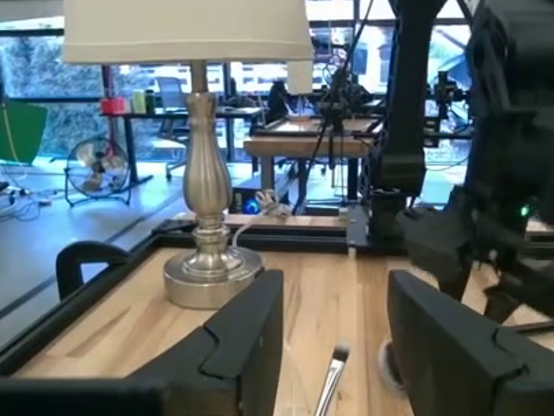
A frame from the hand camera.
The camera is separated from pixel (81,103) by 177.9 inches.
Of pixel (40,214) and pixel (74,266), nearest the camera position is pixel (74,266).
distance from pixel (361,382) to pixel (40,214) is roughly 165.1 inches
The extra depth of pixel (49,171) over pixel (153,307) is 156.2 inches.
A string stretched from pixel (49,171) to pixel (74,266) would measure 172.2 inches.
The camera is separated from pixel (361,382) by 15.4 inches.
